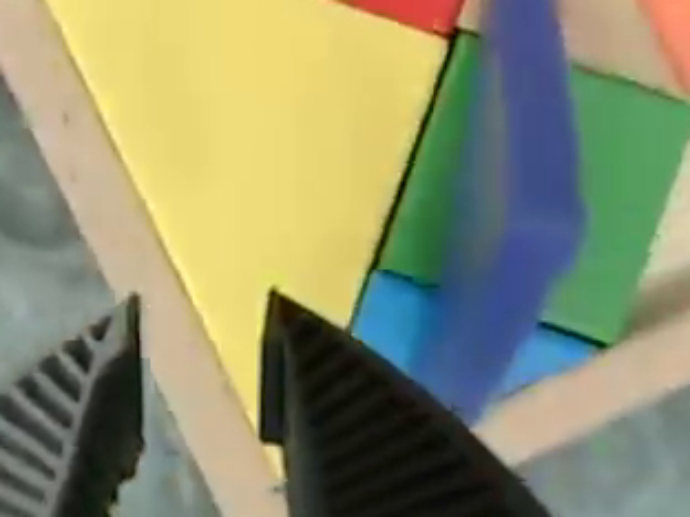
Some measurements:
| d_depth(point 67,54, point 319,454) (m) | 0.025 |
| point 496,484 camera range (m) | 0.093 |
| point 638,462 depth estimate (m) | 0.148 |
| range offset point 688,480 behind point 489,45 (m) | 0.026 |
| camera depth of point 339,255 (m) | 0.135 |
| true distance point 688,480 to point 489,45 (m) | 0.069 |
